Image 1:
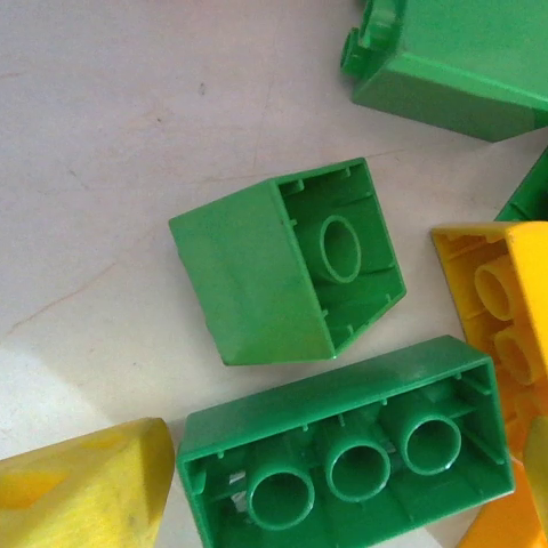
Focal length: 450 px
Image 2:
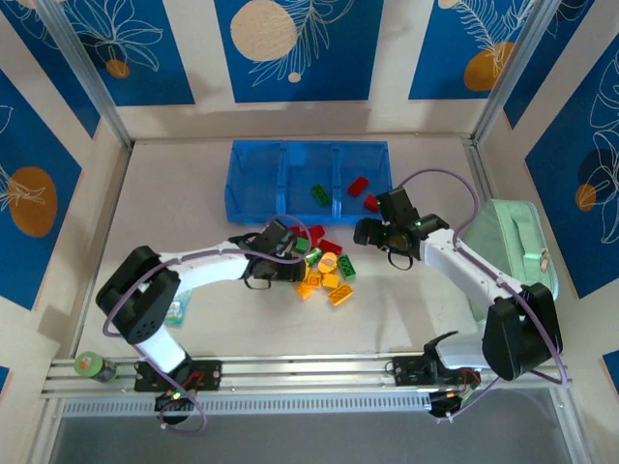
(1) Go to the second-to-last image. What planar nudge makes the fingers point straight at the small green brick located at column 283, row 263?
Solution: Go 1.1 centimetres left and 4.2 centimetres up.
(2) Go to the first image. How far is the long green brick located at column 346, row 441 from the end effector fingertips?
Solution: Approximately 1.1 centimetres.
